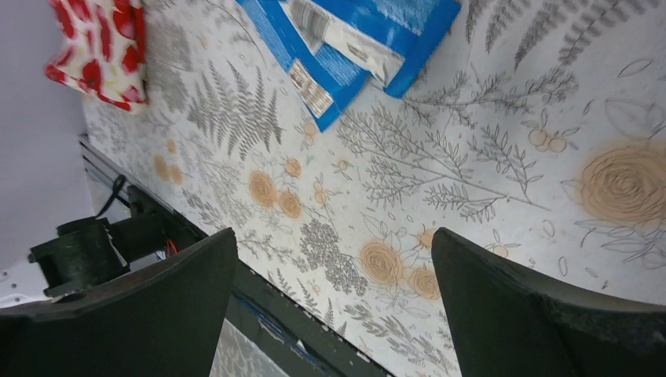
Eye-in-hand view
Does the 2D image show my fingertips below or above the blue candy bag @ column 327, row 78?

below

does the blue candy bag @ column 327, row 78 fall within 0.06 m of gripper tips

no

